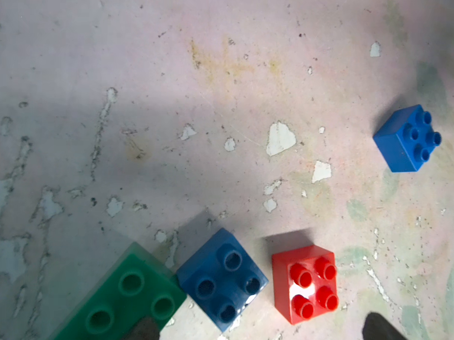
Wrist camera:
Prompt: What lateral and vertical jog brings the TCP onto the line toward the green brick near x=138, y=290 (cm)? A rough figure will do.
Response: The offset is 5cm to the left and 1cm up.

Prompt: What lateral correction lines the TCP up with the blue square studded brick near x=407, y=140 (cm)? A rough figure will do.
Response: 9cm to the right, more or less.

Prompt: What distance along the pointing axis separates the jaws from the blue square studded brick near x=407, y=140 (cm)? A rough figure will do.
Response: 9cm ahead.

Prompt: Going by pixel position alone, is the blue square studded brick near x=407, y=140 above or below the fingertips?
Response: In the picture, the blue square studded brick near x=407, y=140 is above the fingertips.

